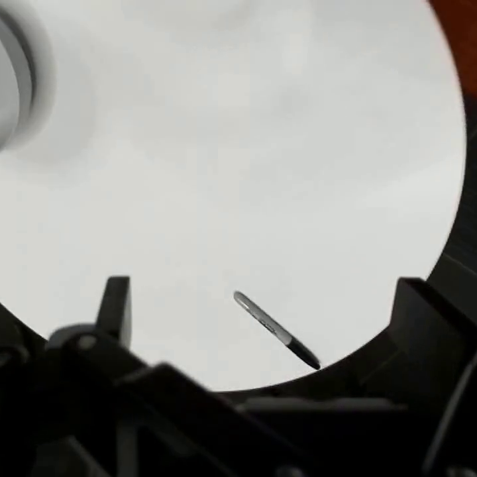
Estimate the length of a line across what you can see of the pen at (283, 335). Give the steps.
Real size ≈ 14.0 cm
Edges: (234, 293), (321, 368)
Apparent size = sqrt((321 - 234)^2 + (368 - 293)^2) = 115 px
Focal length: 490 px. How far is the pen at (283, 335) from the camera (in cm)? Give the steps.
Depth = focal length * real size / apparent size = 490 * 14.0 / 115 = 59.7 cm
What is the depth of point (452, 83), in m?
0.410
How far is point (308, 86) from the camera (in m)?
0.439
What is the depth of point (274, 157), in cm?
47.7
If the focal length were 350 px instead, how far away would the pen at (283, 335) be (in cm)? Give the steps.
Depth = focal length * real size / apparent size = 350 * 14.0 / 115 = 42.6 cm
